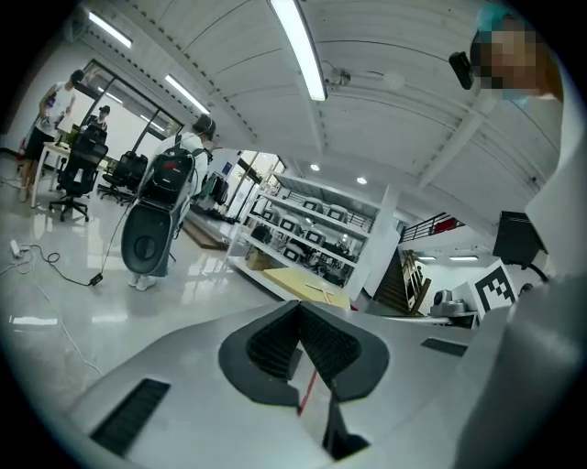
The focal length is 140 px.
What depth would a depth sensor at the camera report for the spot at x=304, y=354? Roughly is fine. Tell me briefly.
Looking through the camera, the spot at x=304, y=354 is about 1.1m away.

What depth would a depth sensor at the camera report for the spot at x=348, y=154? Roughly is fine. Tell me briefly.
Looking through the camera, the spot at x=348, y=154 is about 2.3m away.

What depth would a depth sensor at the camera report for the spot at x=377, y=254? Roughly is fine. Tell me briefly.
Looking through the camera, the spot at x=377, y=254 is about 1.9m away.

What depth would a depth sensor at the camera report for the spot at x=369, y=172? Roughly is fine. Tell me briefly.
Looking through the camera, the spot at x=369, y=172 is about 2.2m away.

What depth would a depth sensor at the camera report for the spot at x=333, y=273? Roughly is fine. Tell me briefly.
Looking through the camera, the spot at x=333, y=273 is about 2.1m away.

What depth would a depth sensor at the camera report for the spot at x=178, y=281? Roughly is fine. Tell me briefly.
Looking through the camera, the spot at x=178, y=281 is about 1.2m away.

